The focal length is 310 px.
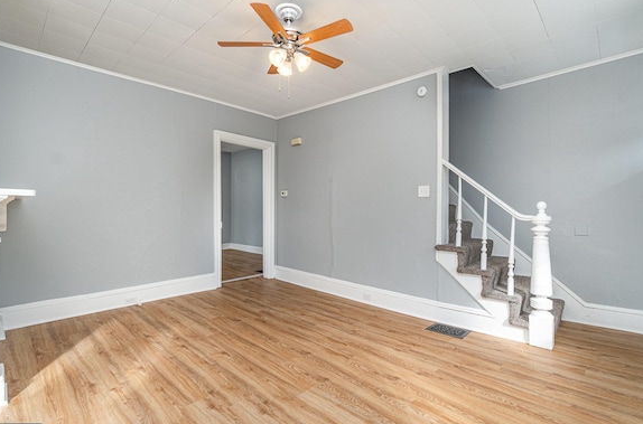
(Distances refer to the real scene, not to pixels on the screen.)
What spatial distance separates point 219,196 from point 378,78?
2.62 metres

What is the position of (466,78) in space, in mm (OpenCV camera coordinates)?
(1947, -1787, 4090)

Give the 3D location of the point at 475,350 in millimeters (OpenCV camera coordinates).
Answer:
(1303, 1175, 2574)

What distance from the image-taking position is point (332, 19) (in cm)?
239

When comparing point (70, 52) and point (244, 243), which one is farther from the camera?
point (244, 243)

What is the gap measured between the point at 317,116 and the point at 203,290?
9.64ft

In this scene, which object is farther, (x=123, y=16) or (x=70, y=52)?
(x=70, y=52)

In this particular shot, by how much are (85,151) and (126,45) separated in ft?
4.03

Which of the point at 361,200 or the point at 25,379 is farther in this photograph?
the point at 361,200

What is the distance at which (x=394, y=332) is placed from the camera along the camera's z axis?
2947 millimetres

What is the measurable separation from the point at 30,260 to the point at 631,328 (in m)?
5.85

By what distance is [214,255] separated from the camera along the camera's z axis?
4.36 meters

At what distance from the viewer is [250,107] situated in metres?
4.61

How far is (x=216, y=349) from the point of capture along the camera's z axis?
2567mm

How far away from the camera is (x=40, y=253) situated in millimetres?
3038

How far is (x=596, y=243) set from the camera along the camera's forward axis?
3.15m

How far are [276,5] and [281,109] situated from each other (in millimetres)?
2436

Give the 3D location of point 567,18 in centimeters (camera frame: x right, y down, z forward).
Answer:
(190, -150, 236)

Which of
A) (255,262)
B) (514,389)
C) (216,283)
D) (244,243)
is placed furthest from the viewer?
(244,243)

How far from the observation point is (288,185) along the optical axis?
4.91 meters

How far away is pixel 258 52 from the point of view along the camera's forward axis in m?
2.89

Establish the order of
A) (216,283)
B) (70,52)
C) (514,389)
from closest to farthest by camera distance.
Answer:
1. (514,389)
2. (70,52)
3. (216,283)

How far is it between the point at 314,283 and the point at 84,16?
12.3 ft
